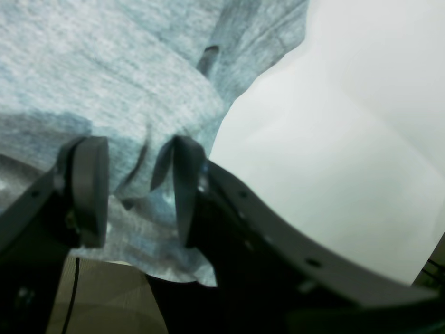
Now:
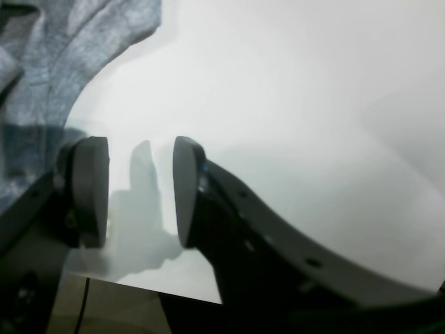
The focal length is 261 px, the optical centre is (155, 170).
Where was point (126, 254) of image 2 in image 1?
hidden
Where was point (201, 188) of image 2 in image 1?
on the gripper
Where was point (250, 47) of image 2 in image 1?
out of view
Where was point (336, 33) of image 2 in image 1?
out of view
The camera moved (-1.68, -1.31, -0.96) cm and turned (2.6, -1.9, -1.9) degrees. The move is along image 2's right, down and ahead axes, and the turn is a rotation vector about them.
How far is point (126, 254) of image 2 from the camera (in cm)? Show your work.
In image 1: hidden, so can't triangulate
Depth by eye ≈ 17.6 cm
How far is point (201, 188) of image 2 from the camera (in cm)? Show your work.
In image 1: it moves with the camera, so can't triangulate
Depth by eye ≈ 8.4 cm
